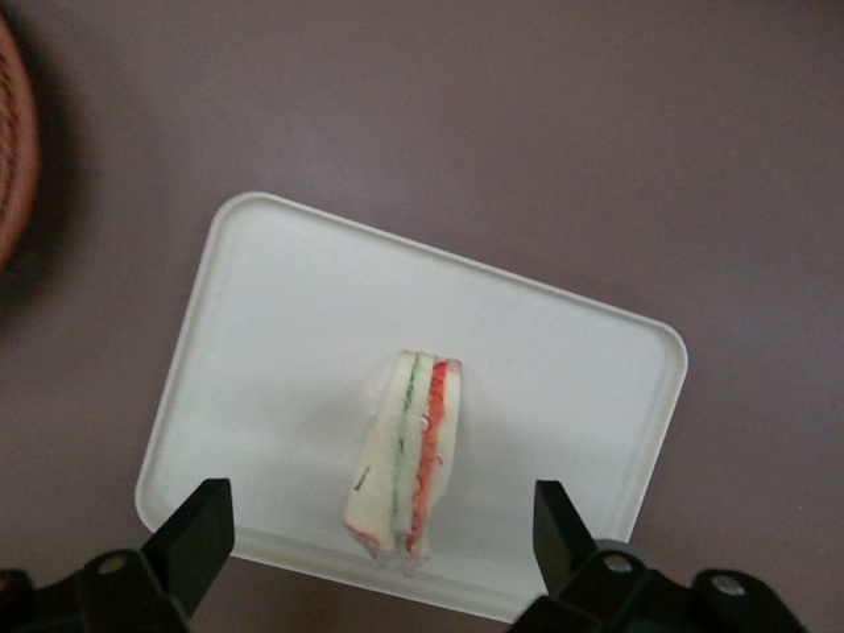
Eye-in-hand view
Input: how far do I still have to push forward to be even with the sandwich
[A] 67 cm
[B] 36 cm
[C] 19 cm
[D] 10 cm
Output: [C] 19 cm
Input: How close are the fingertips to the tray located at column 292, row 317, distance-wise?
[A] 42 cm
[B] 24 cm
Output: [B] 24 cm
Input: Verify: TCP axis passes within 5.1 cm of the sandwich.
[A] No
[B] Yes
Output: [A] No
